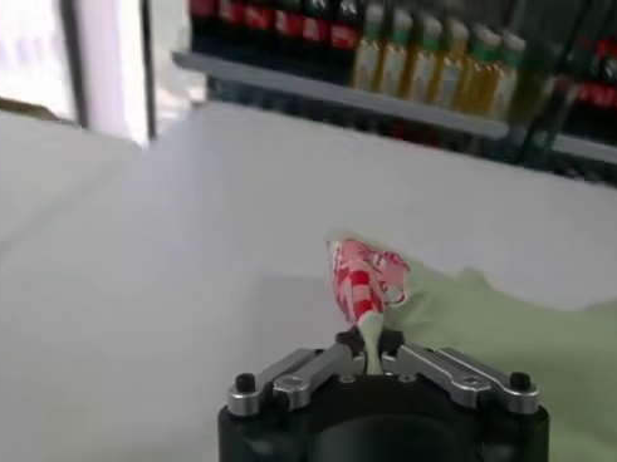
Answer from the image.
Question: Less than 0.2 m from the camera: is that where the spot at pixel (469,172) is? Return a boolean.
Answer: false

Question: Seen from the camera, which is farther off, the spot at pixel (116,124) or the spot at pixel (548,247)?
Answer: the spot at pixel (116,124)

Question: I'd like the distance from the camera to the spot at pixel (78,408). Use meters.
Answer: about 0.204 m

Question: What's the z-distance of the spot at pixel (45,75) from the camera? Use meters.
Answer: about 1.845 m

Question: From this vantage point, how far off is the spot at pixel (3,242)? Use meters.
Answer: about 0.296 m

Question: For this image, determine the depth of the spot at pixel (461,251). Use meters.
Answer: about 0.377 m

